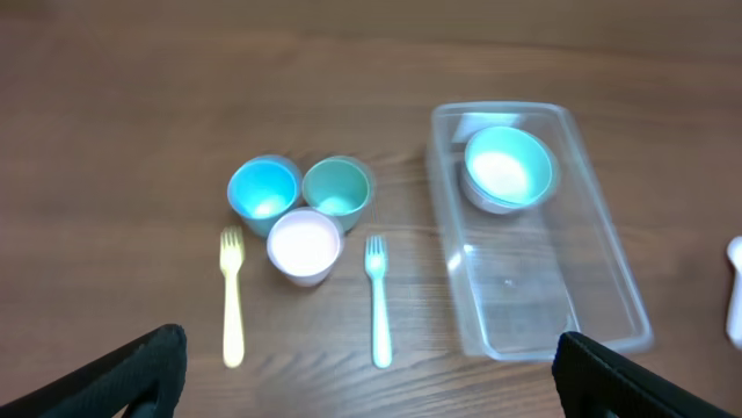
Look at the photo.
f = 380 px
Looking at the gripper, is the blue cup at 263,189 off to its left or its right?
left
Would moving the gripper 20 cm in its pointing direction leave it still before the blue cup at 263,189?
yes
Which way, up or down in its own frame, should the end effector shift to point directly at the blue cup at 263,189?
down
